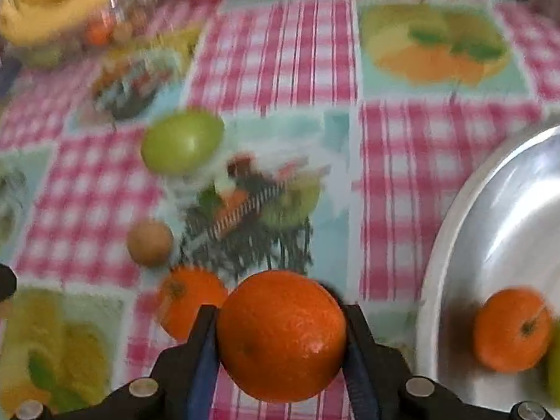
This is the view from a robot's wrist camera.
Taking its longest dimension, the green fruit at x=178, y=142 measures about 2 inches.
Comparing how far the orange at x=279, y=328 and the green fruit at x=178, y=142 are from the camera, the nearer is the orange.
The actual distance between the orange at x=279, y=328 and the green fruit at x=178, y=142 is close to 6 inches.
